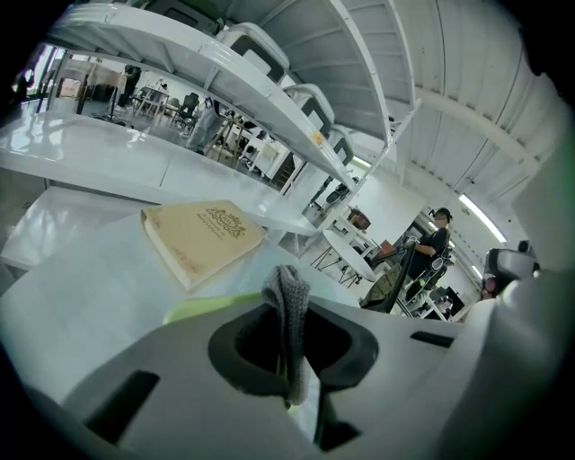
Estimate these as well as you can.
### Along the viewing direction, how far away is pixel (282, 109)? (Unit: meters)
0.319

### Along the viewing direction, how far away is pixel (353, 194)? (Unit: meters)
0.913

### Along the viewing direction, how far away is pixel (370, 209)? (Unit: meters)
4.040

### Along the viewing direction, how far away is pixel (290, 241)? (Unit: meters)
1.791

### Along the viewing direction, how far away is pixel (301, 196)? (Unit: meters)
1.341

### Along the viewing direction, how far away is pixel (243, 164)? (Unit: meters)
3.539

